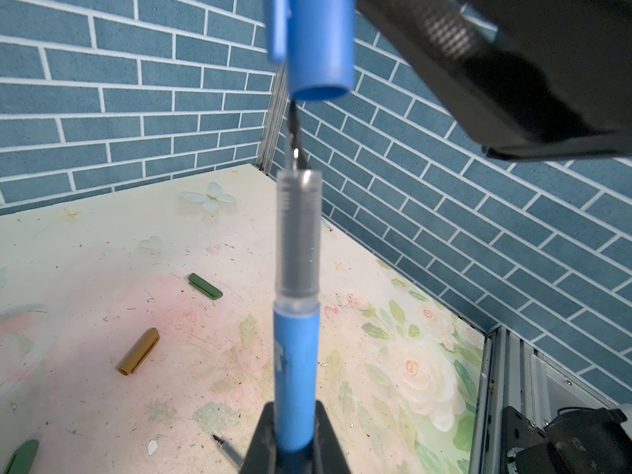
Q1. Tell me the distance from the viewpoint to the spot at pixel (204, 320). (in centimeters) Answer in JSON.
A1. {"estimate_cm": 36.1}

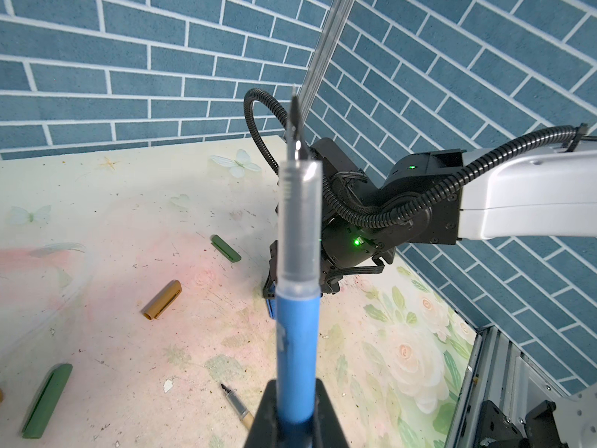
Q2. Tell me the distance from the viewpoint to the spot at pixel (345, 201). (in centimeters) Answer in JSON.
A2. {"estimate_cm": 22.8}

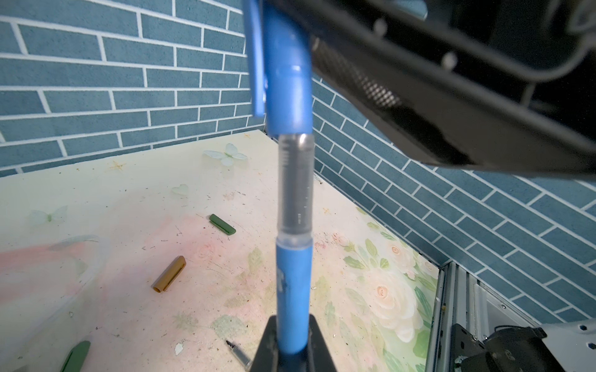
Q3. Tell me the distance from the viewpoint to the spot at pixel (221, 137). (in centimeters) Answer in JSON.
A3. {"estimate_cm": 64.2}

